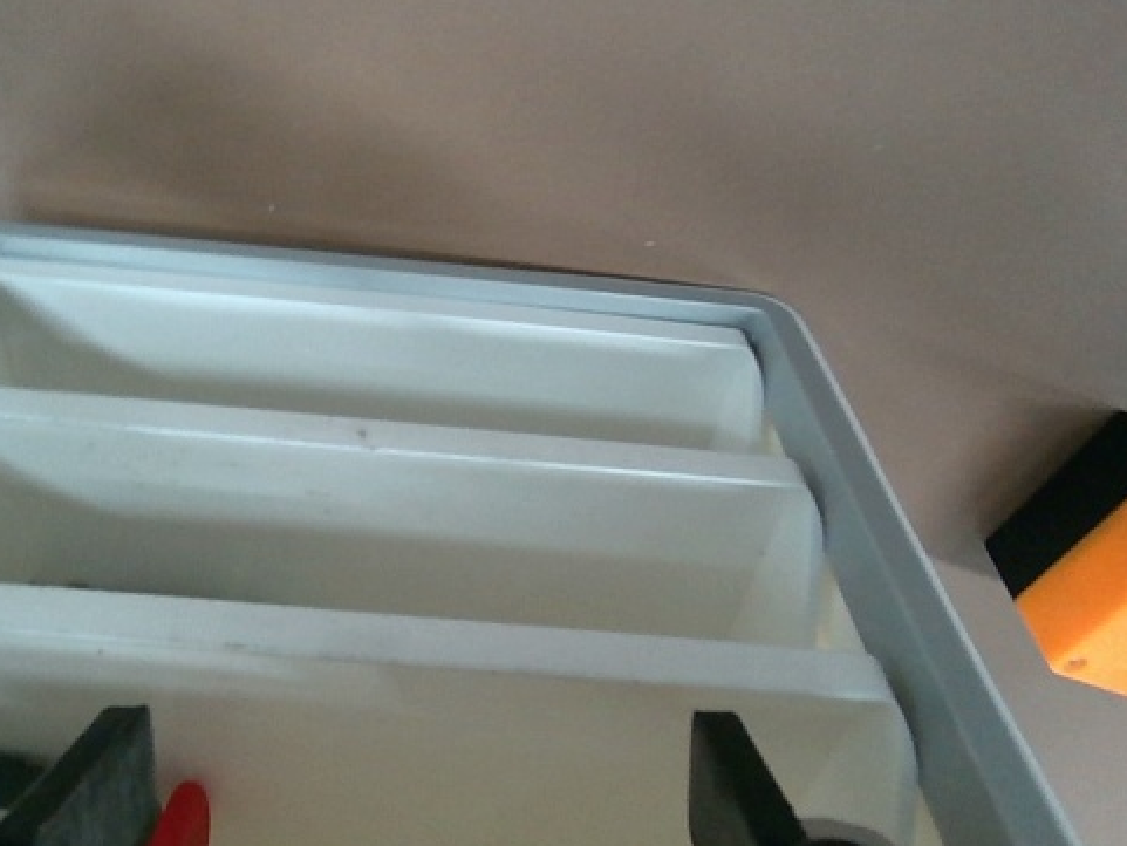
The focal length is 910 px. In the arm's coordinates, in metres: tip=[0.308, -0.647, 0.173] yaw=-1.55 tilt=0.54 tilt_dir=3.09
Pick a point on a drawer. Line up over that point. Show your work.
Drawer: at (310, 638)
Going straight down, the gripper lands at: (437, 623)
Offset right in the picture ~ -0.026 m
Offset up in the picture ~ 0.000 m
Picture right, in the arm's axes = (cos(yaw), sin(yaw)) = (cos(-1.55), sin(-1.55)) = (0.021, -1.000)
Picture up, in the arm's axes = (-sin(yaw), cos(yaw)) = (1.000, 0.021)
Move = offset right * picture right + offset up * picture up = -0.026 * (0.021, -1.000) + 0.000 * (1.000, 0.021) = (-0.001, 0.026) m
Target = tip + move = (0.308, -0.647) + (-0.001, 0.026) = (0.307, -0.621) m
Length of the move = sqrt((-0.001)**2 + 0.026**2) = 0.026 m
Lined up before the move (within 0.02 m)? 0.026 >= 0.02, so no
